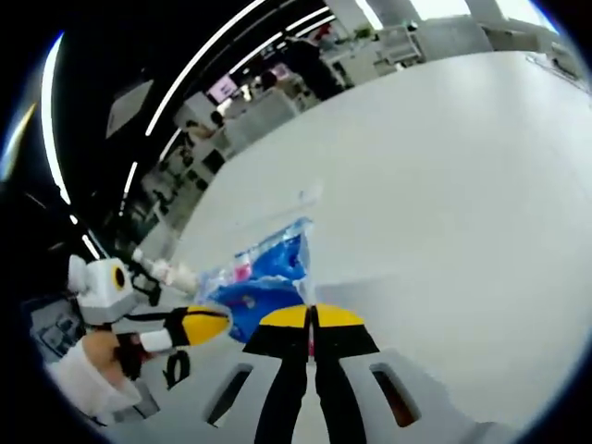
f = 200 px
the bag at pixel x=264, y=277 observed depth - 0.16 metres.
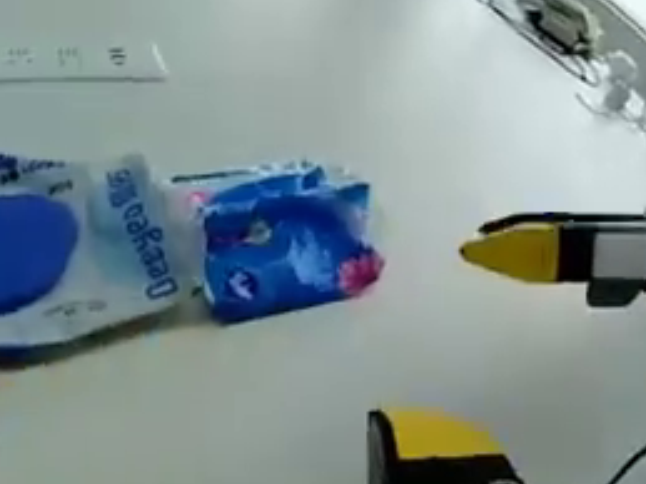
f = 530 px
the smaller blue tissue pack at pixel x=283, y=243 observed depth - 0.32 metres.
